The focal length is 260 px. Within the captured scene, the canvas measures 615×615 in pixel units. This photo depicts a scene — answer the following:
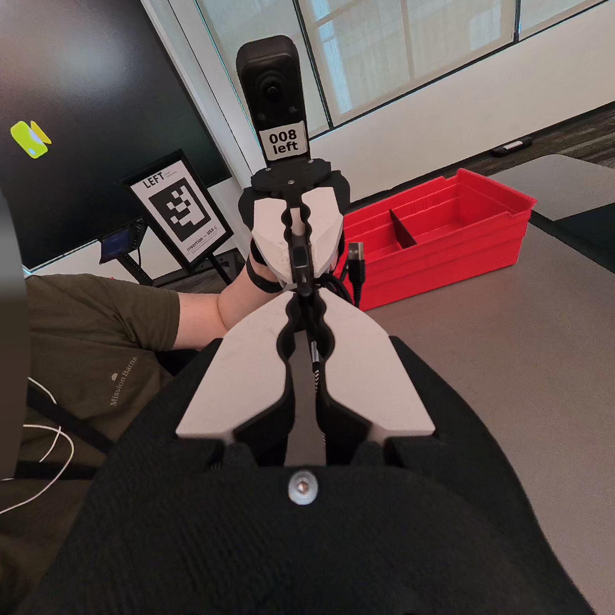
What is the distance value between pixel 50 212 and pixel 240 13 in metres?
2.092

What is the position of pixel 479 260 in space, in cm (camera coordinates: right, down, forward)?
(26.4, -7.1, 39.5)

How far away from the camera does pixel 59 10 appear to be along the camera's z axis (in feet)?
3.259

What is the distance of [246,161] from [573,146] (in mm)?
2790

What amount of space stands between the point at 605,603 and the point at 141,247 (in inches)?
132.36

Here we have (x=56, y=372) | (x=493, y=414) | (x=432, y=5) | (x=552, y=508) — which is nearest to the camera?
(x=552, y=508)

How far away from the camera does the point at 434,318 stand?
1.288 ft

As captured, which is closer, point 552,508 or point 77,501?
point 552,508

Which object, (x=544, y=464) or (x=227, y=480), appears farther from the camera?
(x=544, y=464)

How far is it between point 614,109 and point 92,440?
3969 mm

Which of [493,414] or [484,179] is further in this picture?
[484,179]

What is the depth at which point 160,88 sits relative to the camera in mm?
1128

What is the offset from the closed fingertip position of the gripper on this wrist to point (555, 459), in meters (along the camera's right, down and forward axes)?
(0.220, 0.141, 0.083)

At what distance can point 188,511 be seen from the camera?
4.7cm

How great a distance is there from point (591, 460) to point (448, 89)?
3.007 meters

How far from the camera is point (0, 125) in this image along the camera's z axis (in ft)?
4.073

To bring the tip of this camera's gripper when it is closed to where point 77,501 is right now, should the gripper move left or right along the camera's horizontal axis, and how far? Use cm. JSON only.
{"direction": "left", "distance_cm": 26.2}

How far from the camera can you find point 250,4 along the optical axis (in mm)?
2013

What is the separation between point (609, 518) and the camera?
19.3 centimetres

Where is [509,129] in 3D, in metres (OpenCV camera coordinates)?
(1.860, -1.639, 2.372)

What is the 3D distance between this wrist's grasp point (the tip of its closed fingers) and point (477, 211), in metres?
0.484

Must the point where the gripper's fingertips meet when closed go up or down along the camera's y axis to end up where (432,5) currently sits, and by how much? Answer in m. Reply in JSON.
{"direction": "up", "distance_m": 2.322}

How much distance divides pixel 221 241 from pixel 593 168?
1000 mm

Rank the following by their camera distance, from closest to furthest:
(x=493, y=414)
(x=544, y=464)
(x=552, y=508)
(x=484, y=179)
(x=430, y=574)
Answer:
(x=430, y=574) → (x=552, y=508) → (x=544, y=464) → (x=493, y=414) → (x=484, y=179)

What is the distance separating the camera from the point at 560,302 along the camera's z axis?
332 millimetres

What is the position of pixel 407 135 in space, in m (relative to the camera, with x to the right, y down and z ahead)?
(0.948, -1.629, 2.436)

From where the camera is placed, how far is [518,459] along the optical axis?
237 mm
